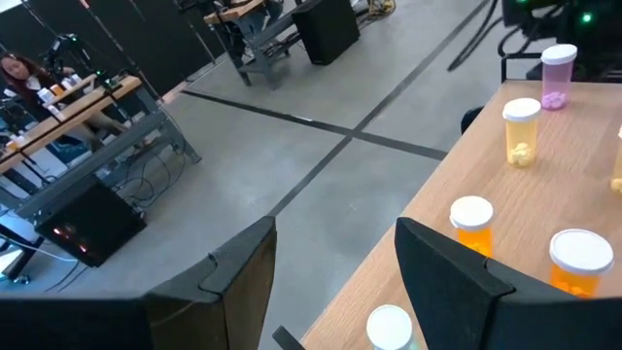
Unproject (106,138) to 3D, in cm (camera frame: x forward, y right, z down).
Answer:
(257.7, -170.6, -32.1)

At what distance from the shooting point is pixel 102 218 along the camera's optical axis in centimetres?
221.8

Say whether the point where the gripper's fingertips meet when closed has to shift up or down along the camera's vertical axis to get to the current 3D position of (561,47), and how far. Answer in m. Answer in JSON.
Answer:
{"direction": "up", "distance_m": 0.144}

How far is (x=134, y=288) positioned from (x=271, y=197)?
100.5cm

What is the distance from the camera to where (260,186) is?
2.143 m

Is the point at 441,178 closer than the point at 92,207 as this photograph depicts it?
Yes

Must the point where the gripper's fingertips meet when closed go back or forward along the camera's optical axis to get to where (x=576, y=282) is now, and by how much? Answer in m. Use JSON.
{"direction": "forward", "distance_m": 0.071}

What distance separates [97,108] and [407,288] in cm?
279.7

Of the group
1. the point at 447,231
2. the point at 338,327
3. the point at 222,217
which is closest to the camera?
the point at 338,327

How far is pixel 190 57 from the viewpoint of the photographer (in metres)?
4.335

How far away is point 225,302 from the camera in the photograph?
5.7 cm

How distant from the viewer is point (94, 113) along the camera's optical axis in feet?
7.554

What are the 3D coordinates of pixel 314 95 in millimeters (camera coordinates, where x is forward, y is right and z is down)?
(2800, 13, -726)

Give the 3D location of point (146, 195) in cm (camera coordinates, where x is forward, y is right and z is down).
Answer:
(263.0, -140.0, 15.5)

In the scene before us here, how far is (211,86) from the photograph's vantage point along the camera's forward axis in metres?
4.181

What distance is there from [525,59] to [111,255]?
8.763 feet

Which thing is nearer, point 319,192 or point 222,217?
point 319,192

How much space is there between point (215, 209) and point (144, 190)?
96.3 cm

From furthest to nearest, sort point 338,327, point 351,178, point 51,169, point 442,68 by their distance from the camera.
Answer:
point 51,169 → point 442,68 → point 351,178 → point 338,327

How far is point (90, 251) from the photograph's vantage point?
219.7 centimetres

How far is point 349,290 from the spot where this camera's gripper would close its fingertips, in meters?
0.183

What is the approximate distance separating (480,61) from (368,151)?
3.460 ft

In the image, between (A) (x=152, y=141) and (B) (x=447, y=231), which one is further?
(A) (x=152, y=141)

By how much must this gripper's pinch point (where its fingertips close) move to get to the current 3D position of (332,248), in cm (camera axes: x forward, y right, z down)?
(143.2, 8.7, 32.8)

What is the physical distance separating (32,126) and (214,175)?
1466 mm

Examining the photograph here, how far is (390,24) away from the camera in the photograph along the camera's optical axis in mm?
3266

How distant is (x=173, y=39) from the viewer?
162.43 inches
